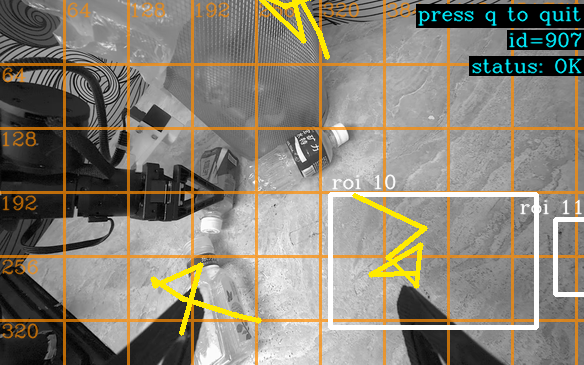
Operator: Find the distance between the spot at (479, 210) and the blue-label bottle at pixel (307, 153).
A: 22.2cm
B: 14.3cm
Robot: A
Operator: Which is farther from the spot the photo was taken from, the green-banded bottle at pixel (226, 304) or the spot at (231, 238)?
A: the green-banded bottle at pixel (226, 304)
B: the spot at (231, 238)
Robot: B
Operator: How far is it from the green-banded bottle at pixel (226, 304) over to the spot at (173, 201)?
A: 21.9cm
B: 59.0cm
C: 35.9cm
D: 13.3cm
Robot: D
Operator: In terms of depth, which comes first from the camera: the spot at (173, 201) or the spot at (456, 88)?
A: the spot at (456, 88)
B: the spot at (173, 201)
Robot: B
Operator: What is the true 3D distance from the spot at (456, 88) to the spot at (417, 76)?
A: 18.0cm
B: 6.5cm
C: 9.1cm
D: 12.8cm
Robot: B
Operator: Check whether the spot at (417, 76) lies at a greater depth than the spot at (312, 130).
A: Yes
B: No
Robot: A
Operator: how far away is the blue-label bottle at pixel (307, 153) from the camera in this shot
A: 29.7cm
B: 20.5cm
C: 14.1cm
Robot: A
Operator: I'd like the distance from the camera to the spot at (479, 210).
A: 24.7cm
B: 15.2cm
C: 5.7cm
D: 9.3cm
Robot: A
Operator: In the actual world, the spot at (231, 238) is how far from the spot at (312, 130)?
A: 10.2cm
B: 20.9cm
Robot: B
